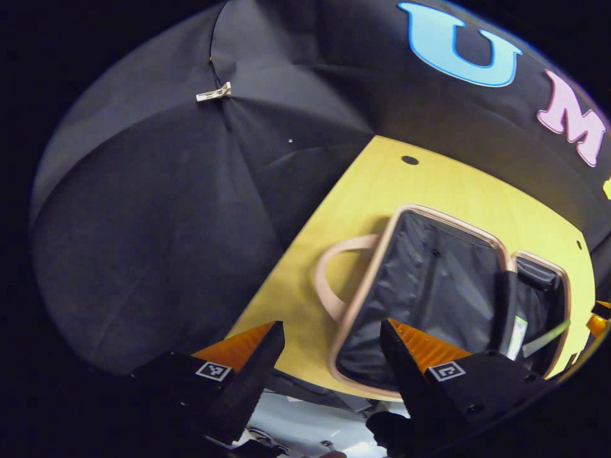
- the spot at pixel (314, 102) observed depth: 18.4 inches
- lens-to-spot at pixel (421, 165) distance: 18.2 inches
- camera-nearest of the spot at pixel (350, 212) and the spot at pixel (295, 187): The spot at pixel (350, 212)
